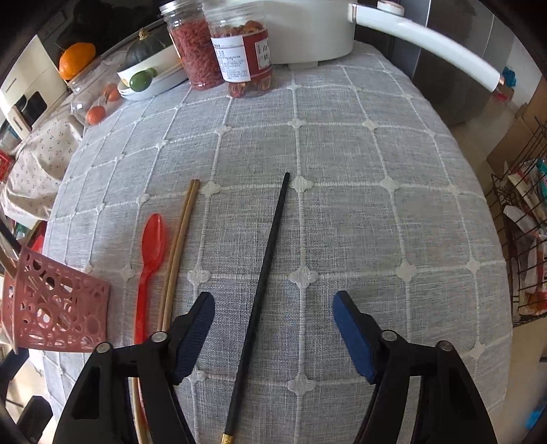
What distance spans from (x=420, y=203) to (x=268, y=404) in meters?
0.184

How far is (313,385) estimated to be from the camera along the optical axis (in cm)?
10.8

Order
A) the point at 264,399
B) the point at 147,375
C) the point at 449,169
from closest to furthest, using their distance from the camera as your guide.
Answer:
1. the point at 147,375
2. the point at 264,399
3. the point at 449,169

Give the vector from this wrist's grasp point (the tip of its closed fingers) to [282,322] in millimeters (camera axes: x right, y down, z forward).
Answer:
(4, 15, -5)

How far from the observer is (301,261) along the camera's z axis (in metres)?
0.136

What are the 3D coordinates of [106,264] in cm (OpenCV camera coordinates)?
(-16.2, 2.4, 15.4)

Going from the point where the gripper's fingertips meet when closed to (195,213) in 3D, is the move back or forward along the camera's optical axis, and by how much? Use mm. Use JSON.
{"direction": "forward", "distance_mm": 29}

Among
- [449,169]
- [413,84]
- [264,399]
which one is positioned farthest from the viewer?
[413,84]

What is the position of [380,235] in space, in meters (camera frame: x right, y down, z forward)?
(0.074, -0.004, 0.135)

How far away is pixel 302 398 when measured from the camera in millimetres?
105

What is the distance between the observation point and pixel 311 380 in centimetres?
10.9

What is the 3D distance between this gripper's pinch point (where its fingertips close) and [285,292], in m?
0.007

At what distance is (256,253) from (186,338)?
0.258ft

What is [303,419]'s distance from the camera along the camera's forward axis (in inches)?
3.90

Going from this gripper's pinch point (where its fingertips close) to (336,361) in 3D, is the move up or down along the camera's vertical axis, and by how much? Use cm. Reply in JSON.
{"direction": "down", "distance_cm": 3.9}

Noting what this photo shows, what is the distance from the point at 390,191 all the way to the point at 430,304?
91mm

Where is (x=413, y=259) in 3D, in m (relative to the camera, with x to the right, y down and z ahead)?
(0.098, 0.013, 0.126)

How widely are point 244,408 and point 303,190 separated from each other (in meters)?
0.161

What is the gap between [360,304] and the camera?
12.2 centimetres

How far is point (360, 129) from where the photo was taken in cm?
16.8

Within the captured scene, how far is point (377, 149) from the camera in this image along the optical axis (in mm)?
159

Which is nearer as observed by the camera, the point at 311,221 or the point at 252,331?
the point at 252,331

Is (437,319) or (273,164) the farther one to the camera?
(273,164)

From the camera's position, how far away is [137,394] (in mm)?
108

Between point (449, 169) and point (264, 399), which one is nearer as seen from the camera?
point (264, 399)

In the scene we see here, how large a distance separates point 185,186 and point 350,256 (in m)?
0.145

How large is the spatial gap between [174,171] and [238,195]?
7.6cm
